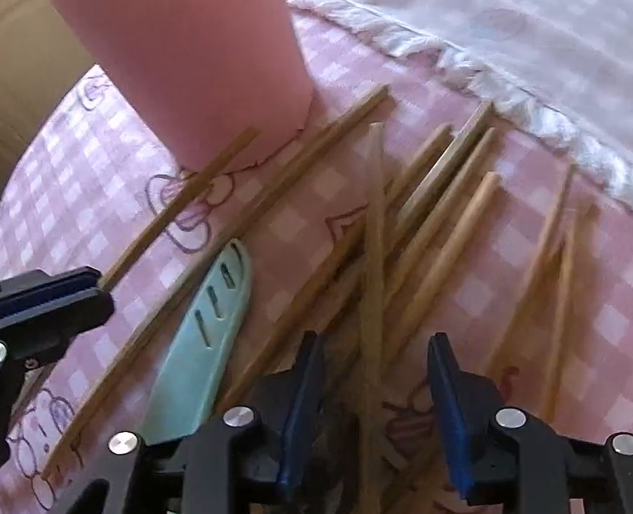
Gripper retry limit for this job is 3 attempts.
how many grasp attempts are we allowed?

The limit is 3 attempts.

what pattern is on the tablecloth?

pink and white checks with printed motifs

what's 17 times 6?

102

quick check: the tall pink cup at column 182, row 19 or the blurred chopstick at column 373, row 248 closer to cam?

the tall pink cup

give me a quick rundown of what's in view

Several thin wooden sticks and a pale green slotted piece lie on a patterned cloth. A pink container stands behind them, with a white frilly-edged cloth at the upper right. Black gripper parts show along the left and bottom edges.

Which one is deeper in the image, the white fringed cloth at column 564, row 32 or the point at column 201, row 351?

the white fringed cloth

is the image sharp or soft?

It's fairly soft, with fine detail smeared in places.

